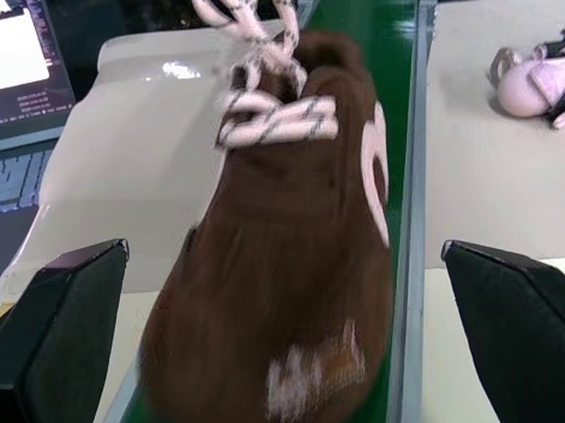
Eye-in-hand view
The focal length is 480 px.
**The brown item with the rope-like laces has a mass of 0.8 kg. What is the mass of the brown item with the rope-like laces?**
0.8 kg

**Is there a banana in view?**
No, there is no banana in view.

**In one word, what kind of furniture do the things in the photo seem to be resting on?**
Table

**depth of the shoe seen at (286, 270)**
13.1 centimeters

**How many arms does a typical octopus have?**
A typical octopus has eight arms.

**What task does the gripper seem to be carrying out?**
Handling a shoe

